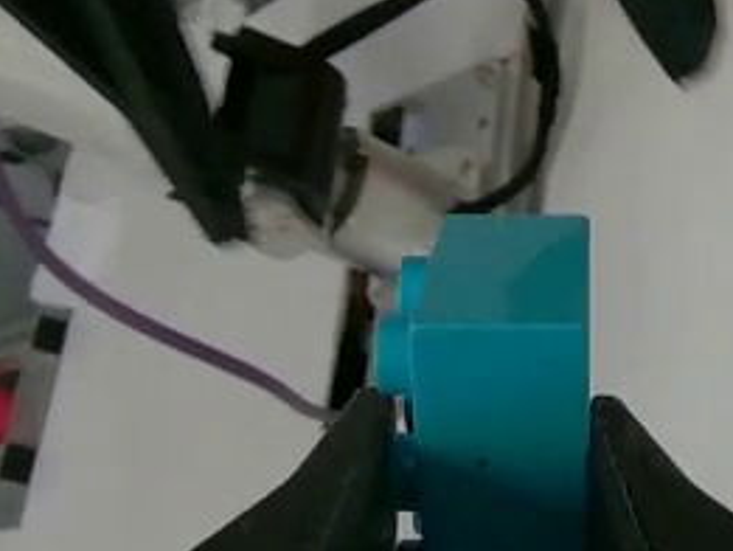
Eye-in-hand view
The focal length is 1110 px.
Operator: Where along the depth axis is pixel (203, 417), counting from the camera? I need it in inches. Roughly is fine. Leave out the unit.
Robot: 29
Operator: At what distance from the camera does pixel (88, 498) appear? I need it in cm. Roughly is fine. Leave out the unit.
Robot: 83
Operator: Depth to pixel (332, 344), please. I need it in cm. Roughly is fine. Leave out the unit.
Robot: 65
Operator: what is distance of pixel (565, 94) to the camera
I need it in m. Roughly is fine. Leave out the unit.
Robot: 0.57
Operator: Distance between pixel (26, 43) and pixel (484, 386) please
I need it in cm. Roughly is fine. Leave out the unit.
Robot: 39
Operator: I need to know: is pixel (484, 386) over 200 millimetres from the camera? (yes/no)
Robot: no
